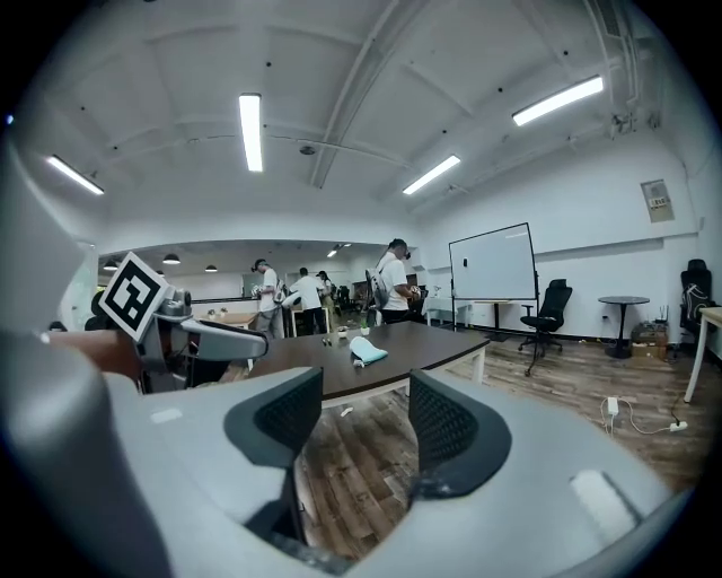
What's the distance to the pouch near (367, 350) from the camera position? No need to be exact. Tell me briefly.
0.8 metres or so.
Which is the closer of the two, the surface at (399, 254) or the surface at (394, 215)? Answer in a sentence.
It looks like the surface at (399, 254) is nearer.
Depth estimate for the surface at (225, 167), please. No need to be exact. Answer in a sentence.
It's about 2.3 metres away.
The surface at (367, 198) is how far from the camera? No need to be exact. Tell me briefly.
About 3.9 metres.
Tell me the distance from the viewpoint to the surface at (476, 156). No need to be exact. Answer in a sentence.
Its depth is about 2.2 metres.
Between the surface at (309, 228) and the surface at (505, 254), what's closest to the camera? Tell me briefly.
Going with the surface at (505, 254).
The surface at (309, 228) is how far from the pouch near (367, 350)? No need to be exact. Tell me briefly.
Straight line: 3.2 metres.
